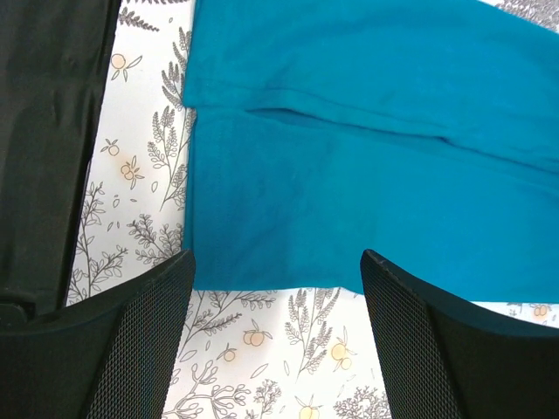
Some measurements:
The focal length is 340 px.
Is the teal cloth seen at (389, 127) within a radius of 5.9 cm around the gripper fingertips? True or false?
false
